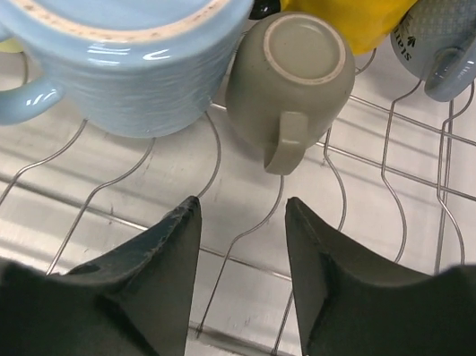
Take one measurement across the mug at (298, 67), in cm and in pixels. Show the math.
True size ≈ 7.2 cm
Edges: (241, 136), (333, 27)
Size in the image = √((333 − 241)² + (136 − 27)²) = 143 px
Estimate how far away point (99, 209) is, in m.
0.214
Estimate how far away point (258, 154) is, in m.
0.248
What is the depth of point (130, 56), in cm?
11.2
